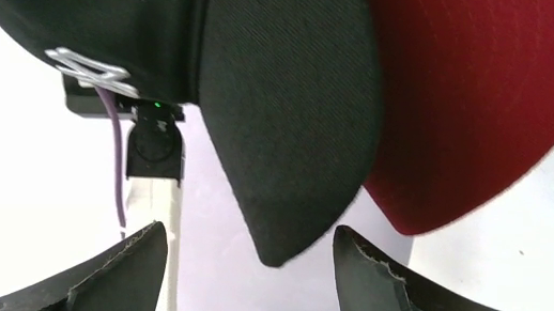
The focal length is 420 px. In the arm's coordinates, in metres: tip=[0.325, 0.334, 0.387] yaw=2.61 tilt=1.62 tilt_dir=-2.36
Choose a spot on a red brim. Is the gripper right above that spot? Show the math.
Red brim: pixel (470, 65)
Going straight down, the gripper lands at: (257, 236)
Offset right in the picture: about 0.072 m
Offset up in the picture: about 0.008 m
Picture right, in the arm's axes = (cos(yaw), sin(yaw)) = (cos(2.61), sin(2.61)) = (-0.862, 0.507)
Picture up, in the arm's axes = (-sin(yaw), cos(yaw)) = (-0.507, -0.862)
Move = offset right * picture right + offset up * picture up = 0.072 * (-0.862, 0.507) + 0.008 * (-0.507, -0.862) = (-0.066, 0.030) m
Goal = tip + move = (0.325, 0.334) + (-0.066, 0.030) = (0.259, 0.364) m
Distance to move = sqrt((-0.066)^2 + 0.030^2) = 0.072 m
Lined up (within 0.02 m)? 0.072 >= 0.02, so no
